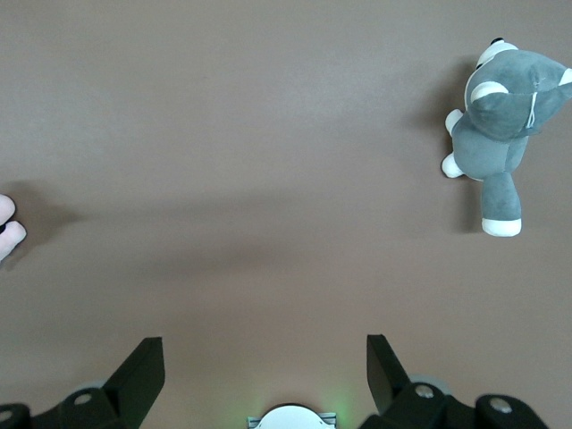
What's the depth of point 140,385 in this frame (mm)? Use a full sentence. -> Point 140,385 sits 126 mm from the camera.
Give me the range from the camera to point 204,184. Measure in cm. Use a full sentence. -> Along the camera's viewing axis, point 204,184 is 61.0 cm out.
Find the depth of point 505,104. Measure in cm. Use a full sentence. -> Relative to the camera, point 505,104 sits at a depth of 42.7 cm.
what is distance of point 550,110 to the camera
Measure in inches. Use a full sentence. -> The camera is separated from point 550,110 by 17.0 in.
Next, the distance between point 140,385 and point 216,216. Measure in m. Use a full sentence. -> Measured in 3D, the distance from point 140,385 to point 216,216 is 0.506 m.
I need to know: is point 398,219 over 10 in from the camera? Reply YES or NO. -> YES
